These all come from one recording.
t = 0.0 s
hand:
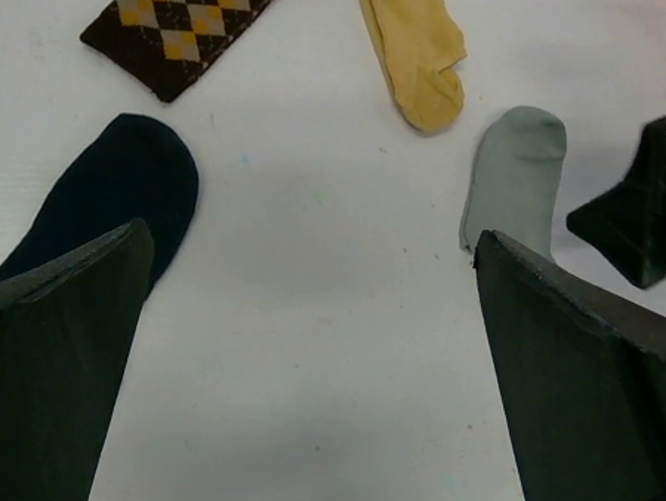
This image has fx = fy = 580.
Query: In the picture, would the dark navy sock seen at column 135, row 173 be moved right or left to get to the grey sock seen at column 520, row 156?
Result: Right
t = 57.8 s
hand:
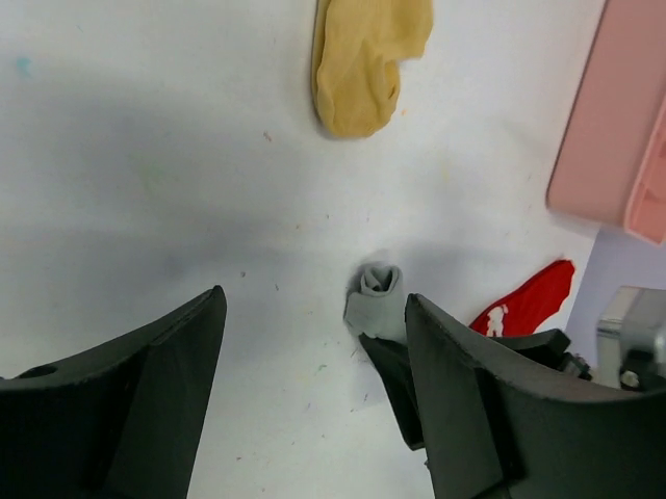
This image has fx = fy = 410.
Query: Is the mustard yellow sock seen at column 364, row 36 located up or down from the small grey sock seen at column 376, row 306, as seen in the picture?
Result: Up
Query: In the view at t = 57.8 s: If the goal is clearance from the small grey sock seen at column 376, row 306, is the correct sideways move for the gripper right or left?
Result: Left
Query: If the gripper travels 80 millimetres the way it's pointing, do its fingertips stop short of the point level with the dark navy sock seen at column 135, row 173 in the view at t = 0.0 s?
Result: Yes
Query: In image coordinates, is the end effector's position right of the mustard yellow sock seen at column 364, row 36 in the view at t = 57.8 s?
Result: No
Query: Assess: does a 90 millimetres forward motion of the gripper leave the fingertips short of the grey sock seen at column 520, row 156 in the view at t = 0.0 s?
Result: Yes
